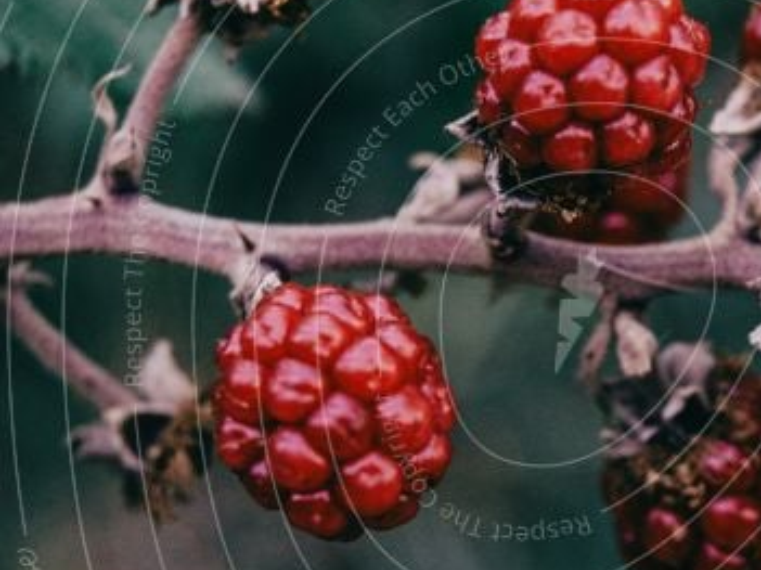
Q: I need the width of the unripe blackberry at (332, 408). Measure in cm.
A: 1.4
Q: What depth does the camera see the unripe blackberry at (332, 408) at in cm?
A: 13.2
